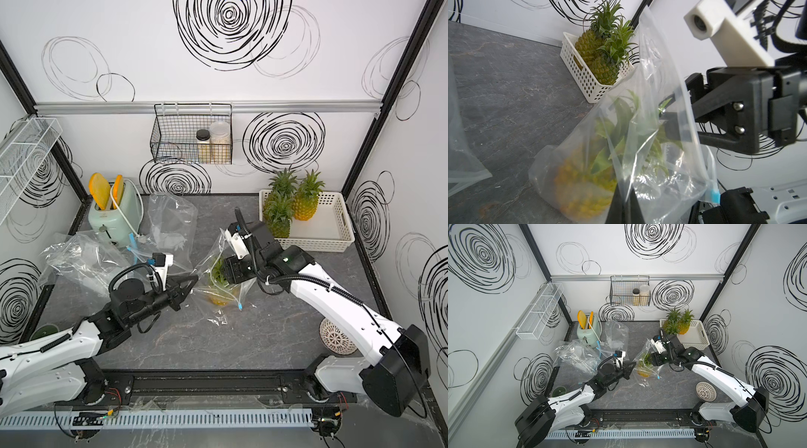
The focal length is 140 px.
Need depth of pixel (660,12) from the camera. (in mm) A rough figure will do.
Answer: 679
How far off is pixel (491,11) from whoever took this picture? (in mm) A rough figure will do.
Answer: 376
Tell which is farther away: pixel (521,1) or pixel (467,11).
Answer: pixel (521,1)
